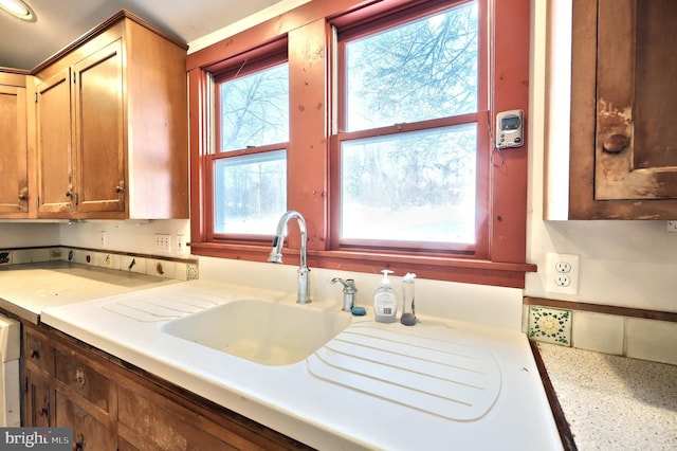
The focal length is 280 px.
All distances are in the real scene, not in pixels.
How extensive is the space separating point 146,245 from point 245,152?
0.92m

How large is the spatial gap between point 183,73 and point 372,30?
1036mm

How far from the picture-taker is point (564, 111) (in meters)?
0.64

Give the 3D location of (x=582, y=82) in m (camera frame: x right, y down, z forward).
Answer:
(0.45, -0.26, 0.52)

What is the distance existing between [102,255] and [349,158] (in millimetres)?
1992

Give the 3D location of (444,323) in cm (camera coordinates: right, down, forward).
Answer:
(33, 30, 87)

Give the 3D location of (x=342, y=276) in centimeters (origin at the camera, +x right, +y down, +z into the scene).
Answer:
(1, 20, 108)

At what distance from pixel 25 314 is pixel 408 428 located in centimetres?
142

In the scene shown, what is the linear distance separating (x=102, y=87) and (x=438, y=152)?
1.62m

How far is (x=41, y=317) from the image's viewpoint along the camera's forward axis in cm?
100

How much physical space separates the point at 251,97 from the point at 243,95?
0.06 meters

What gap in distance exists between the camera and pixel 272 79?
1.36 m

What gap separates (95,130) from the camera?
143cm

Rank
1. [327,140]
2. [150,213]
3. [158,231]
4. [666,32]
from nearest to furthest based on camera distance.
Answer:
[666,32]
[327,140]
[150,213]
[158,231]

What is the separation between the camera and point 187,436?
63cm

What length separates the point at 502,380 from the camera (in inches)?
22.2

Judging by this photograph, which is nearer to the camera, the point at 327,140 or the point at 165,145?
the point at 327,140

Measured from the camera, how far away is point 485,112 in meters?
0.89

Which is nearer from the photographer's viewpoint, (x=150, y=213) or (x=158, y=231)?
(x=150, y=213)

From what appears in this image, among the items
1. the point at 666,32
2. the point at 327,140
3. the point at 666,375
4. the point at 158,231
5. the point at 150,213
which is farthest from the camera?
the point at 158,231

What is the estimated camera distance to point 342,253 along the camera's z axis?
108 centimetres

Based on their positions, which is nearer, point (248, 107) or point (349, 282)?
point (349, 282)

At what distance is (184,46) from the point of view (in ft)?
4.92
